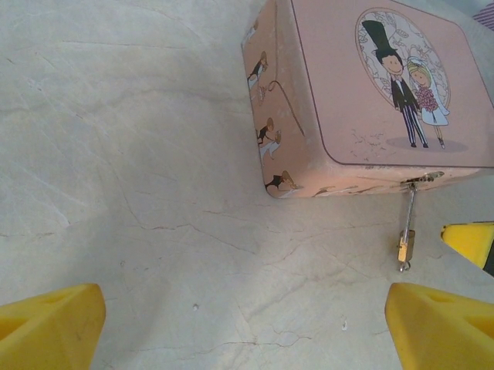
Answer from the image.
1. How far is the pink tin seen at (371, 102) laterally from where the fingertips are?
0.101m right
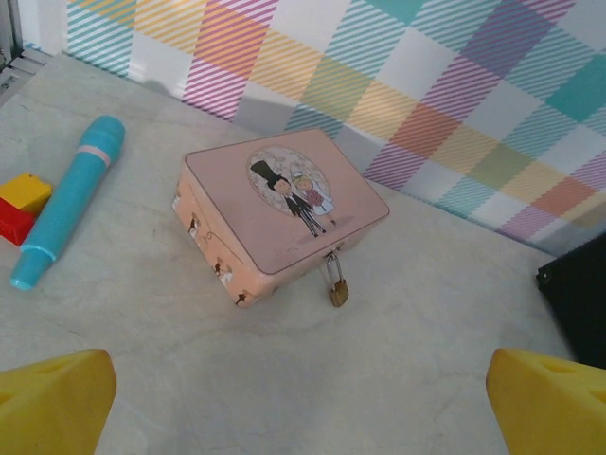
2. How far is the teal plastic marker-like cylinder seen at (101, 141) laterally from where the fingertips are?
0.233m left
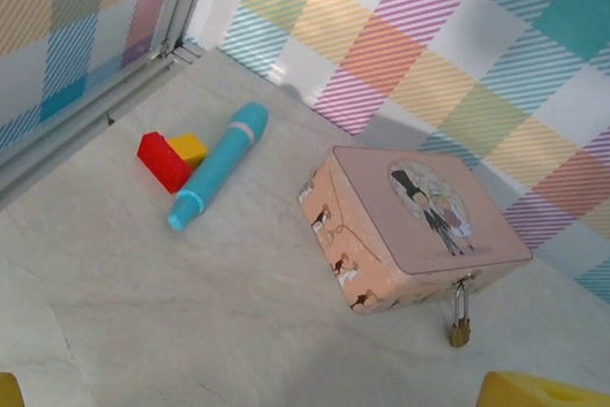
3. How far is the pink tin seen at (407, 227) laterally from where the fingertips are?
0.173m right
